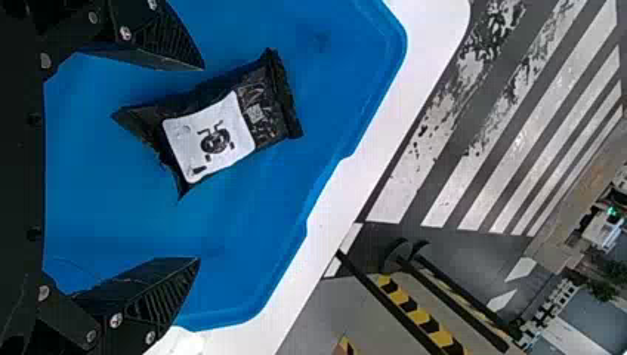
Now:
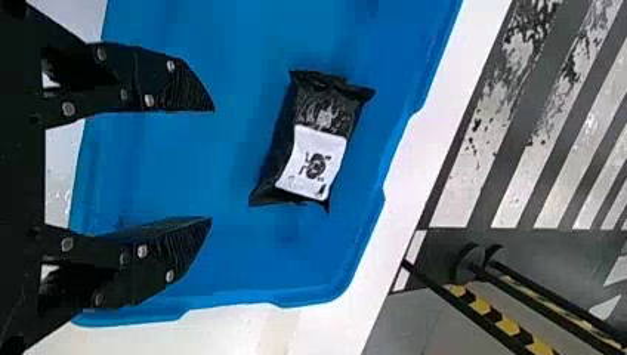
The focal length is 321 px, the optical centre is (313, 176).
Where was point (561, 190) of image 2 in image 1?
[485, 197]
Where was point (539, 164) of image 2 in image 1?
[470, 174]
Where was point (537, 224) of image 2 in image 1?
[461, 225]
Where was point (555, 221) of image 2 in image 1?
[476, 224]
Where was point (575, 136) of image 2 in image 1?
[505, 152]
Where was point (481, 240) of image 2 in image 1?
[410, 236]
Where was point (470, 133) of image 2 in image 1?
[416, 138]
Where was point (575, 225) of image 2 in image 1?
[492, 229]
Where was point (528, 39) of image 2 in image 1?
[480, 58]
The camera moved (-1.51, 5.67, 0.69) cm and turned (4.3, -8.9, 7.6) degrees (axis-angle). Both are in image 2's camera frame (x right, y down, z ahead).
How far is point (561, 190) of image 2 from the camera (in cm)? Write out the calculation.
Same point in image 1: (485, 197)
Lens distortion: small
Without the rotation = (485, 197) rotated by (-4.3, 8.9, -7.6) degrees = (560, 196)
Shift in y = 196 - 190 = 6 px, too small to triangulate
Estimated depth ≈ 274.0 cm
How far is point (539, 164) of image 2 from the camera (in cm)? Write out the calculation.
Same point in image 1: (470, 174)
Lens distortion: small
Without the rotation = (470, 174) rotated by (-4.3, 8.9, -7.6) degrees = (537, 173)
Shift in y = 173 - 164 = 9 px, too small to triangulate
Estimated depth ≈ 234.7 cm
